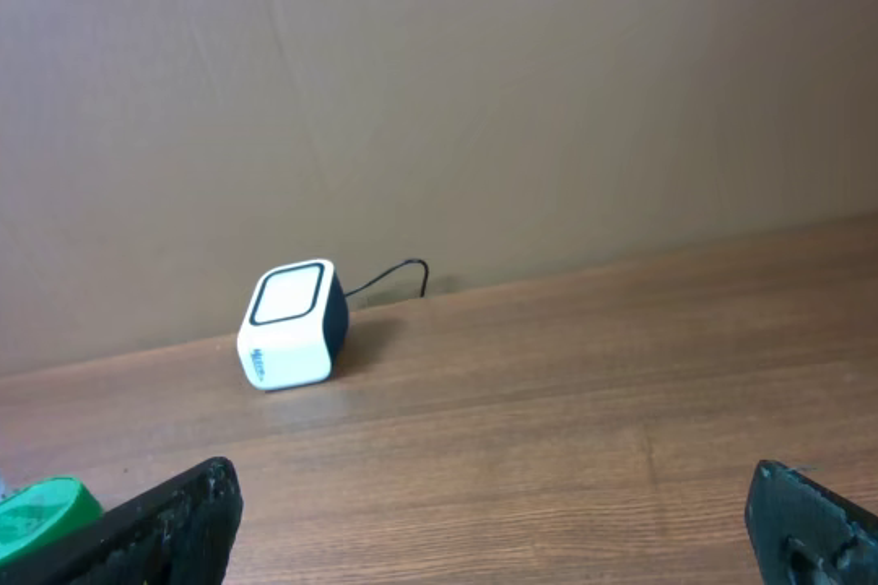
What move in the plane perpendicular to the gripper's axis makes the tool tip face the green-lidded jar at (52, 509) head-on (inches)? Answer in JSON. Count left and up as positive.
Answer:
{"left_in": 9.7, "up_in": -6.3}
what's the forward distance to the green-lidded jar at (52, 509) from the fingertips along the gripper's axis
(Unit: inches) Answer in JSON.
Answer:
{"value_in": 5.5}
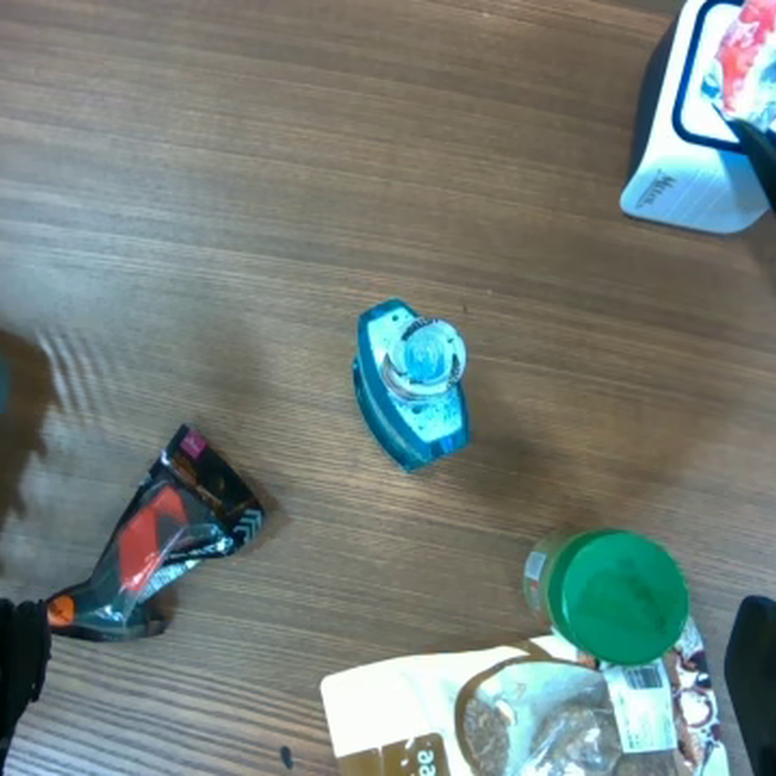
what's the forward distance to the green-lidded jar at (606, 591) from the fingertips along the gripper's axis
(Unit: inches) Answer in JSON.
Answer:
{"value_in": 7.8}
